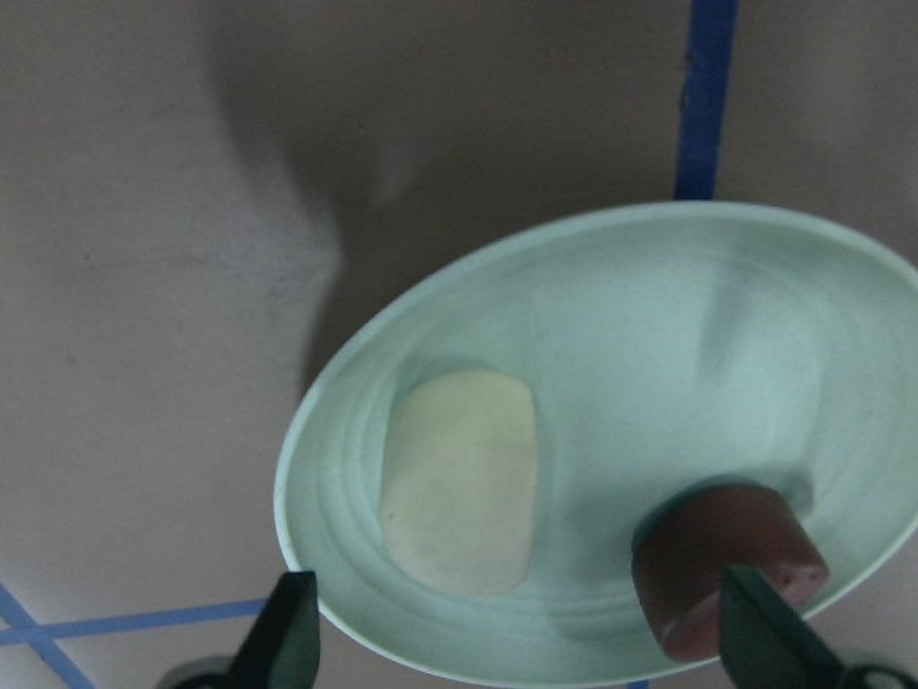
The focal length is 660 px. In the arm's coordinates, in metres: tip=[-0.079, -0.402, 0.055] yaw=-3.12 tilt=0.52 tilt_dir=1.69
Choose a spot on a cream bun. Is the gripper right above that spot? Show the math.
Cream bun: pixel (462, 481)
Going straight down, the gripper lands at: (506, 530)
Gap right in the picture ≈ -0.011 m
Gap up in the picture ≈ 0.015 m
Picture right, in the arm's axes = (cos(yaw), sin(yaw)) = (cos(-3.12), sin(-3.12)) = (-1.000, -0.022)
Picture up, in the arm's axes = (-sin(yaw), cos(yaw)) = (0.022, -1.000)
Move = gap right × picture right + gap up × picture up = -0.011 × (-1.000, -0.022) + 0.015 × (0.022, -1.000) = (0.011, -0.015) m
New position = tip + move = (-0.079, -0.402) + (0.011, -0.015) = (-0.068, -0.417) m
Distance to move = √(0.011² + (-0.015)²) = 0.019 m
Lined up (within 0.02 m)? 0.019 < 0.02, so yes
